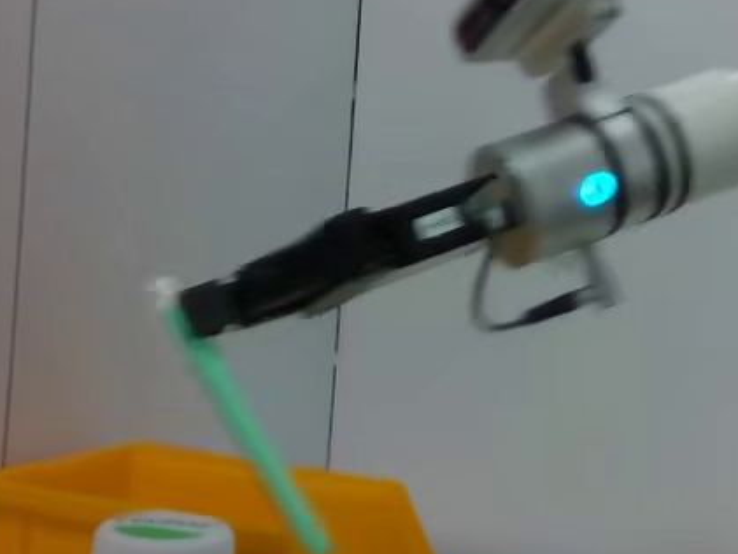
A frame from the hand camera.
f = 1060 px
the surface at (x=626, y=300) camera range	87 centimetres
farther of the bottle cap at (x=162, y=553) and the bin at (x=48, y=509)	the bin
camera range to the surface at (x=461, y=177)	92 centimetres
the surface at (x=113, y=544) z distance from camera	23 centimetres
